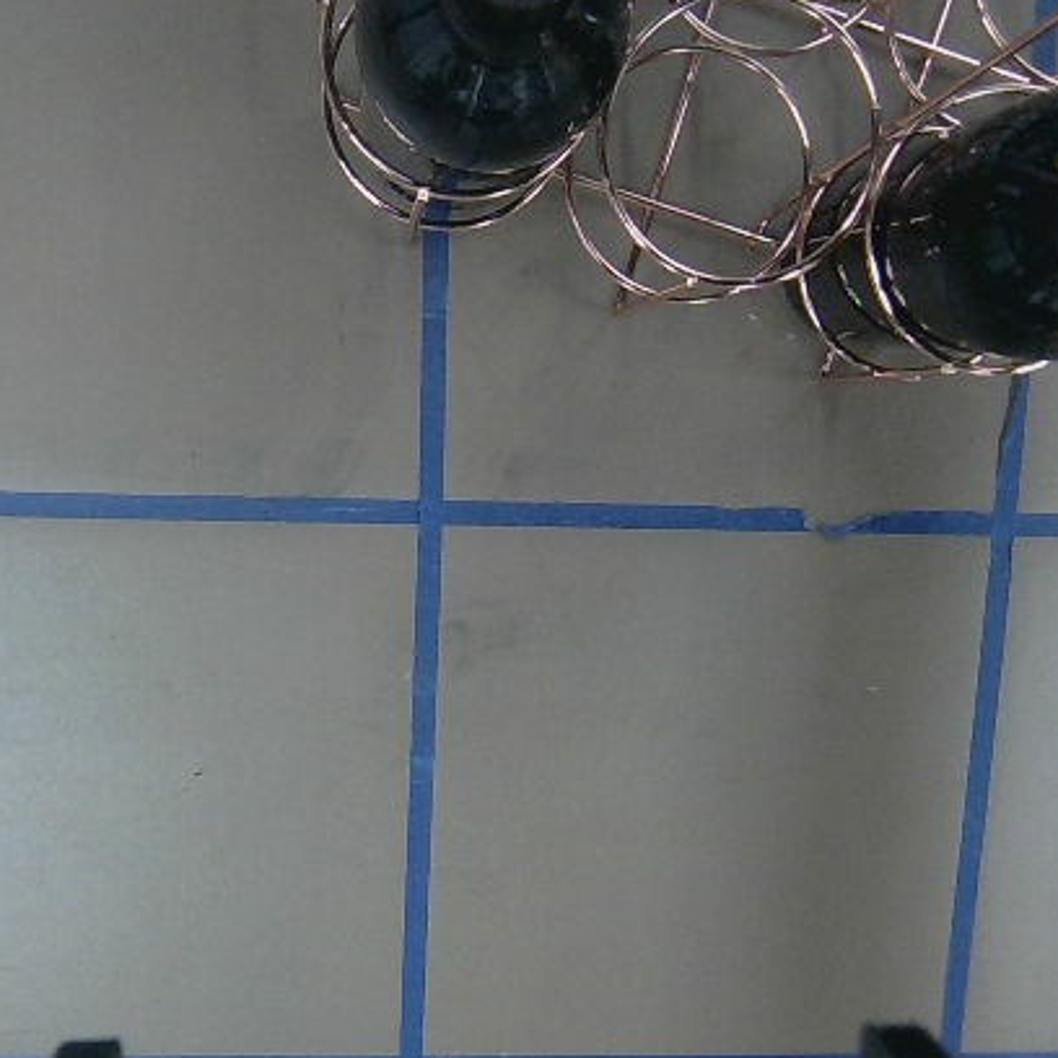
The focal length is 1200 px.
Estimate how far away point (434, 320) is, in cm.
46.9
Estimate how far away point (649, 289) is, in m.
0.443
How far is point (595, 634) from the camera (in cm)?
49.1
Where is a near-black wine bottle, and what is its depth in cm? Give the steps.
Location: (488, 81)
Opposite edges: (364, 81), (613, 81)
Apparent size = 613 - 364 = 249 px
Physical size ≈ 6.4 cm
Depth = focal length · physical size / apparent size = 1200 · 6.4 / 249 = 30.8 cm
